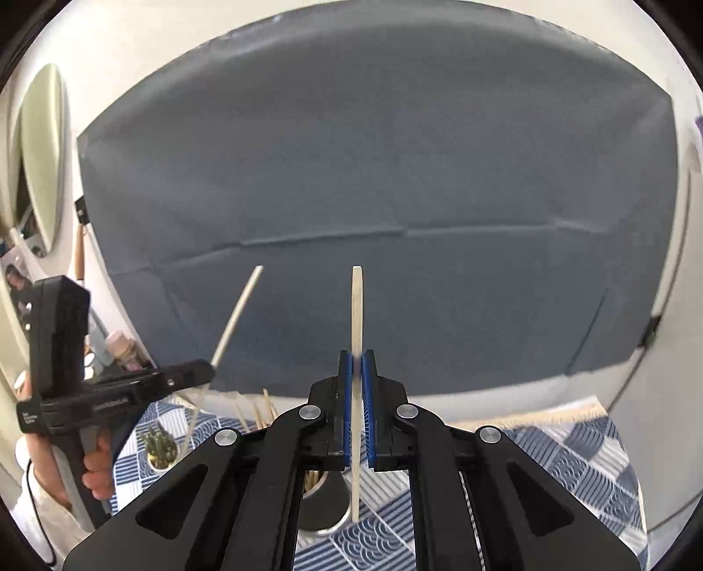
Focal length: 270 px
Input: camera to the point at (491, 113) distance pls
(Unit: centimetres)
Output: Along the camera's viewing axis, the point at (491, 113) is 22.5 cm out.
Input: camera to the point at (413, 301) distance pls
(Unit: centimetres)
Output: Along the camera's viewing axis, the point at (413, 301) is 35.4 cm out.
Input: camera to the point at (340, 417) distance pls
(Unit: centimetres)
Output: Along the camera's viewing axis, the point at (340, 417) is 8.0 cm out.
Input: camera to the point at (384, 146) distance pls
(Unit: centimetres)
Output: Along the camera's viewing axis, the point at (384, 146) is 26.2 cm out.
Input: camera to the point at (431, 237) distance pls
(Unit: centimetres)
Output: Along the camera's viewing axis, the point at (431, 237) is 30.7 cm out.
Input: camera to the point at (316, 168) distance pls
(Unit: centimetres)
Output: Along the camera's viewing axis, the point at (316, 168) is 28.0 cm out.
